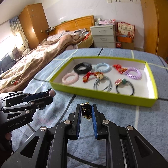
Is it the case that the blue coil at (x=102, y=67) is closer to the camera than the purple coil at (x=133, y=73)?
No.
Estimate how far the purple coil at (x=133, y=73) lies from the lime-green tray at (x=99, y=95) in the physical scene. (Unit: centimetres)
14.0 cm.
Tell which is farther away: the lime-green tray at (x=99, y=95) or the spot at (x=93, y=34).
The spot at (x=93, y=34).
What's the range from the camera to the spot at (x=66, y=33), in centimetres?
151.5 cm.
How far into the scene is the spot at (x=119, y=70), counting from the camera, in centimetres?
21.9 cm.
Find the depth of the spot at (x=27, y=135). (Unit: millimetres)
133 mm.
